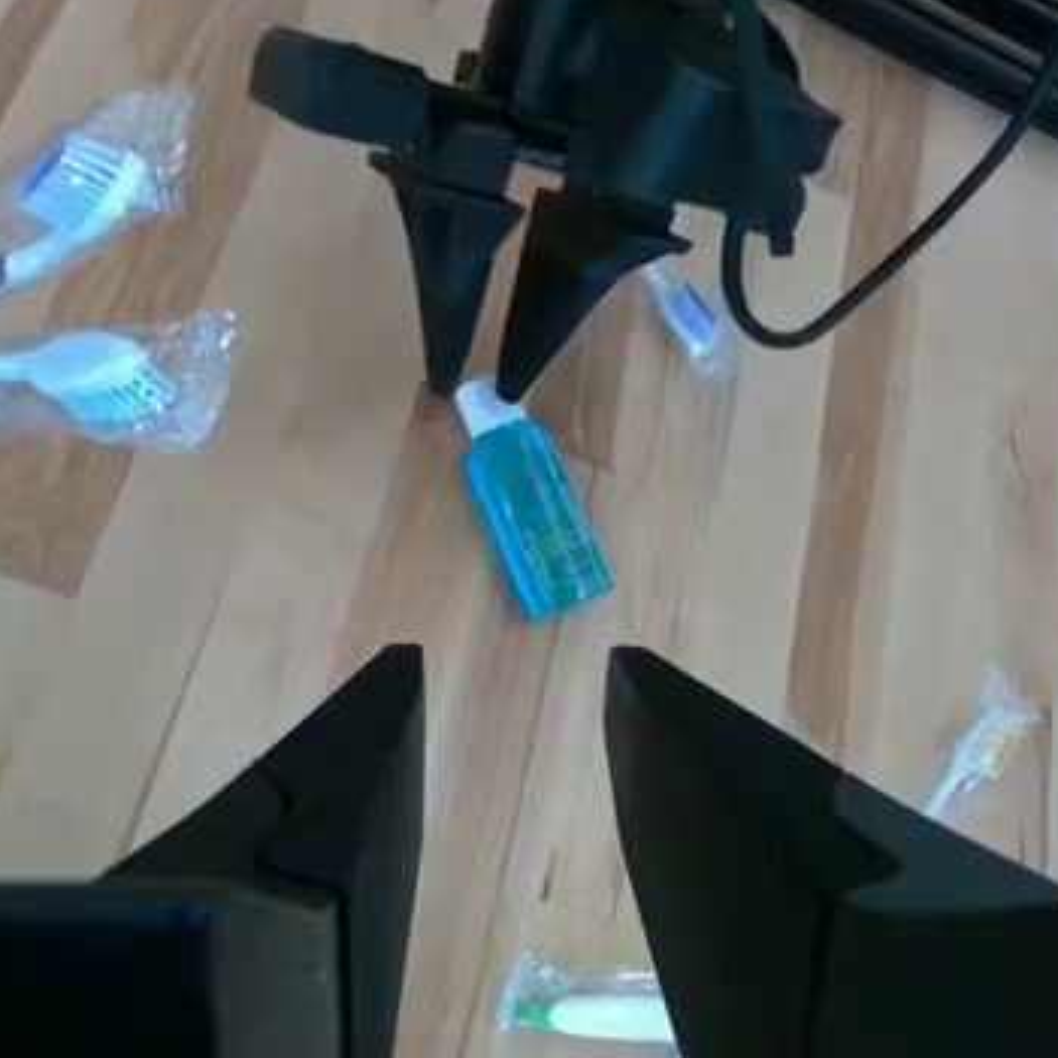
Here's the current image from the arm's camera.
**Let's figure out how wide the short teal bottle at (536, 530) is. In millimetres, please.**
37

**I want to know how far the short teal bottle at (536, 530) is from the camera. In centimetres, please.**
35.2

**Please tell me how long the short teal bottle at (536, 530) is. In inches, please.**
3.6

